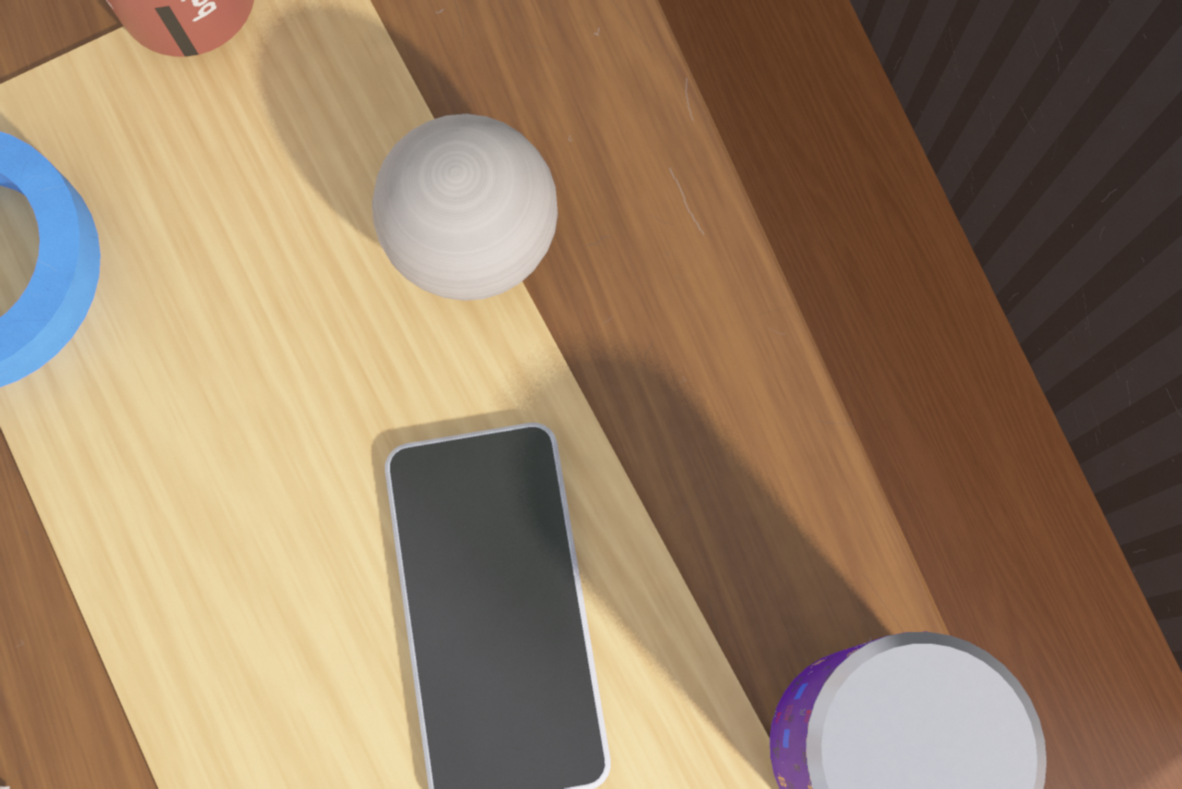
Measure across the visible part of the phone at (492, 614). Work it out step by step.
True size ≈ 6.9 cm
Endpoints: (406, 627), (583, 602)
Size in the image = sqrt((583 - 406)^2 + (627 - 602)^2) = 179 px
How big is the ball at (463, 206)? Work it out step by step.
True size ≈ 7.0 cm
Endpoints: (398, 141), (529, 272)
Size in the image = sqrt((529 - 398)^2 + (272 - 141)^2) = 185 px
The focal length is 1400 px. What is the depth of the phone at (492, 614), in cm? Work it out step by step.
Distance from the camera = focal length * true size / size in the image = 1400 * 6.9 / 179 = 54.0 cm
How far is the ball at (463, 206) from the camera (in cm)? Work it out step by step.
Distance from the camera = focal length * true size / size in the image = 1400 * 7.0 / 185 = 53.0 cm
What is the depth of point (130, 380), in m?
0.573
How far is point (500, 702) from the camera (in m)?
0.534
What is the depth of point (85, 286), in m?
0.571
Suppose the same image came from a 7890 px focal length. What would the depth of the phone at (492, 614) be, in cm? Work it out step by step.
Distance from the camera = focal length * true size / size in the image = 7890 * 6.9 / 179 = 304.1 cm
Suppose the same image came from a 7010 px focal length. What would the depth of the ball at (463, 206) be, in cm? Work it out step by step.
Distance from the camera = focal length * true size / size in the image = 7010 * 7.0 / 185 = 265.2 cm
